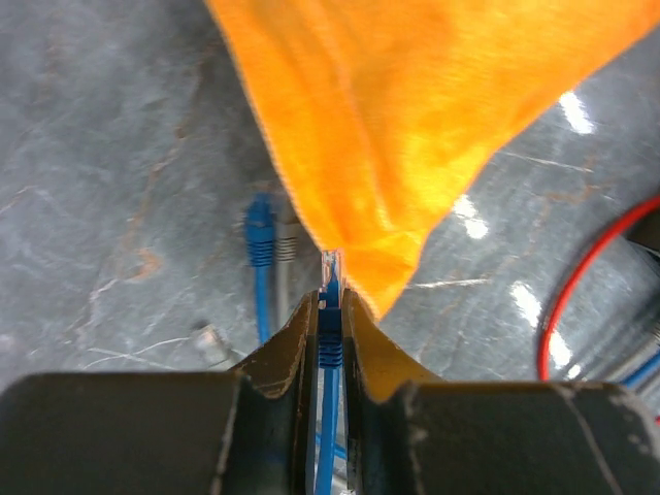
Point <255, 45> sits 14.6 cm from the camera.
The distance between the lens and point <310, 332> is 10.2 cm.
Comparing point <414, 88> with point <184, 342>, the nearer to the camera is point <414, 88>.
Between point <78, 118> and point <25, 343>, the more distant from the lens is point <25, 343>.
The depth at point <22, 209> is 18.8 cm.
